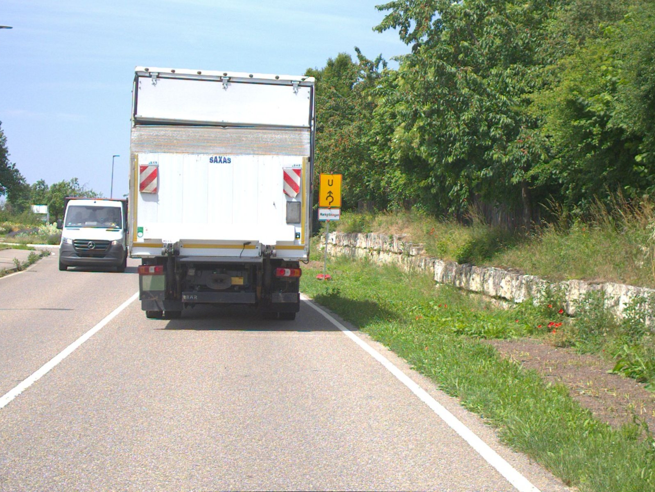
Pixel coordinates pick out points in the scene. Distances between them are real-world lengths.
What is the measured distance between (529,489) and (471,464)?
0.91m

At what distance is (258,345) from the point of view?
58.3 feet

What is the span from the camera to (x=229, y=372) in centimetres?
1451

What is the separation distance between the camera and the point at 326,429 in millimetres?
10598

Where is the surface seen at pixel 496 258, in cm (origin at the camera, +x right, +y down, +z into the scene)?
(350, 25, 2913)

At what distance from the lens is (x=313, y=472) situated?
873 centimetres

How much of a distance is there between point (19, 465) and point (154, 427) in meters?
1.83

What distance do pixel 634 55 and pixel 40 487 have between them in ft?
46.4

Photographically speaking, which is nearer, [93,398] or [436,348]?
[93,398]

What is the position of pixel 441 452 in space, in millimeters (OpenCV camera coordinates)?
(781, 1399, 9584)

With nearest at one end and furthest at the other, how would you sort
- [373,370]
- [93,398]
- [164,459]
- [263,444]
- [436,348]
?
[164,459]
[263,444]
[93,398]
[373,370]
[436,348]

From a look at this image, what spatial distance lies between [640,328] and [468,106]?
486 inches

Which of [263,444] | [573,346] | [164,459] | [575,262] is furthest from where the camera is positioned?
[575,262]

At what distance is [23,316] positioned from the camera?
2193 cm

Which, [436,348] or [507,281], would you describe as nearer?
[436,348]

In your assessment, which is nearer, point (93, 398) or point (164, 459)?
point (164, 459)

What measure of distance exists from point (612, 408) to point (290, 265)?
31.2 feet

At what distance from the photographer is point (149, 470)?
8723 mm

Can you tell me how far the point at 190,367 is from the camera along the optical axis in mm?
14900

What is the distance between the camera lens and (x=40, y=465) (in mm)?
8882

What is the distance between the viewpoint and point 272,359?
15900 millimetres

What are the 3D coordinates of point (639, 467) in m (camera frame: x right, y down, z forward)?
(1.92, 1.35, 8.67)

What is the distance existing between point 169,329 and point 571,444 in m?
11.3
